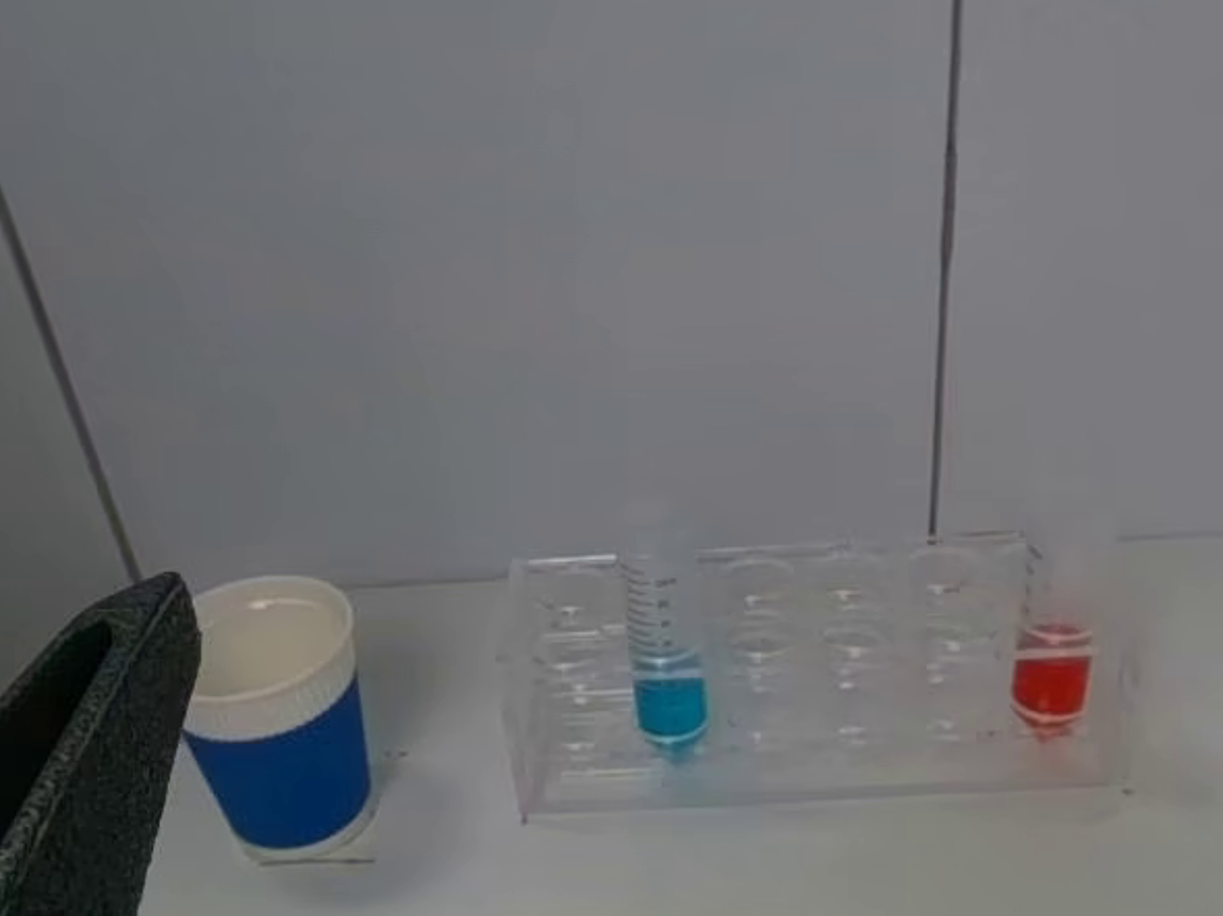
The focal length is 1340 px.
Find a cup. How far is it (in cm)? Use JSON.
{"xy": [272, 709], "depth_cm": 48.5}
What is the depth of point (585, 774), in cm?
55.3
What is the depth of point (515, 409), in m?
0.636
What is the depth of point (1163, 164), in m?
0.550
